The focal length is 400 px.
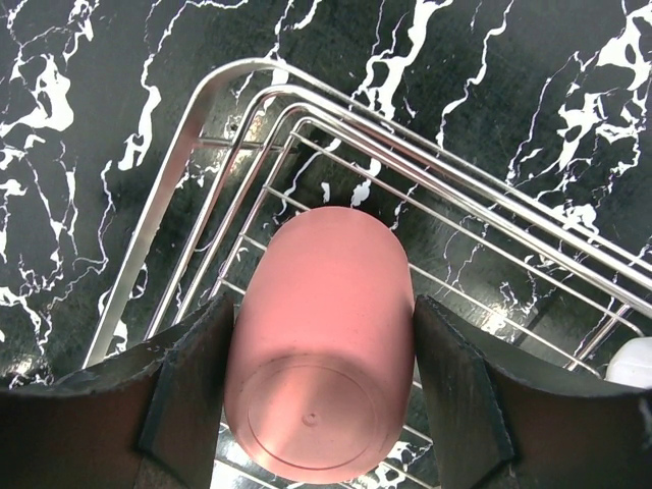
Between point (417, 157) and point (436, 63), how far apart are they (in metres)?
0.048

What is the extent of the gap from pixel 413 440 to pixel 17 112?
0.322 metres

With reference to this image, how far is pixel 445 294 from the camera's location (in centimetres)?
24.1

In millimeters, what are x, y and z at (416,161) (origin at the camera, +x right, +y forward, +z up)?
(47, 218, 48)

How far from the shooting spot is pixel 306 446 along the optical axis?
0.116 metres

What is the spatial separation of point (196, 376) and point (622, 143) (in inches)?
9.20

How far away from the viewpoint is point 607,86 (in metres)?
0.200

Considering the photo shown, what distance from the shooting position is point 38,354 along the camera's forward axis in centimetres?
27.9

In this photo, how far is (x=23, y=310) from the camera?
0.883ft

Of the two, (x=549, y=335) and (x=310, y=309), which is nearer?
(x=310, y=309)

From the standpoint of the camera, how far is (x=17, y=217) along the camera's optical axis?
0.816 feet

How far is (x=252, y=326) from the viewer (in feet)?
0.382

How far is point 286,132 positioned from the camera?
0.721 ft

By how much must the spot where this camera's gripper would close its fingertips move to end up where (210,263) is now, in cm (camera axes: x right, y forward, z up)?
(-7.2, 9.8, 1.0)

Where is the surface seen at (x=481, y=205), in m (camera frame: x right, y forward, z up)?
(0.085, 0.223, 0.024)

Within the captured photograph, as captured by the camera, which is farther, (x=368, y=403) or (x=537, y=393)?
(x=368, y=403)

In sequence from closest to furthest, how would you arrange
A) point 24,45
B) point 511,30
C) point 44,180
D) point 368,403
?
1. point 368,403
2. point 511,30
3. point 24,45
4. point 44,180

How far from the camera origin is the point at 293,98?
0.702ft

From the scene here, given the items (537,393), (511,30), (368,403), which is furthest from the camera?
(511,30)

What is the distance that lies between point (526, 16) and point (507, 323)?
0.549 ft

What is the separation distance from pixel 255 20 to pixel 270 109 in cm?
4.4

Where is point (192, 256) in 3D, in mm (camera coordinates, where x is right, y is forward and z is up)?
(-86, 247, -5)

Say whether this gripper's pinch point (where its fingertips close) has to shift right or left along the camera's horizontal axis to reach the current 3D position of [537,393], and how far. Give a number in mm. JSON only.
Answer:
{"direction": "right", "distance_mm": 33}

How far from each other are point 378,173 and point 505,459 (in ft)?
0.564

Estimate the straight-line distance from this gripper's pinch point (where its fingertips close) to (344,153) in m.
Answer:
0.102

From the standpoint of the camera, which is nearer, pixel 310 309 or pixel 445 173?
pixel 310 309

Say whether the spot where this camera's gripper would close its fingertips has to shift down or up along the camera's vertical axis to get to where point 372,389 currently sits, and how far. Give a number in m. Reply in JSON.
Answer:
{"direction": "down", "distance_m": 0.019}
